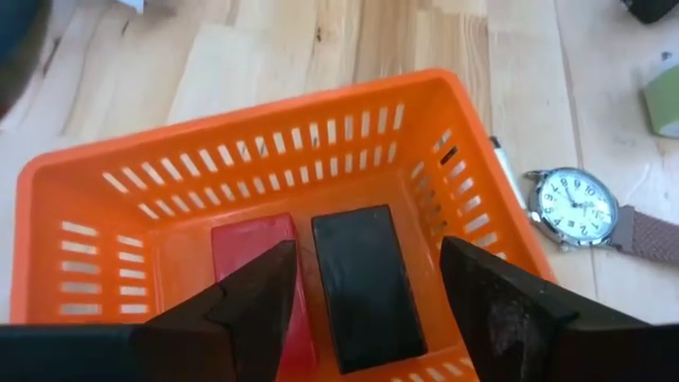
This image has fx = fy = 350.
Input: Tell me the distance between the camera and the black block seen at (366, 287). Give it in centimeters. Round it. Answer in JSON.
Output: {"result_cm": 14}
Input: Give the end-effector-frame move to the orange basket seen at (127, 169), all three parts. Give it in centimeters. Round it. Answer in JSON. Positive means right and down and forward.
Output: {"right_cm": -9, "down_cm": -2, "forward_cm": 2}
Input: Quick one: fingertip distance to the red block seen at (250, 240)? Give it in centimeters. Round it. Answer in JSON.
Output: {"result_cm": 6}
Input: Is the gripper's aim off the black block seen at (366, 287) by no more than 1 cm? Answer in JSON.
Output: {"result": false}
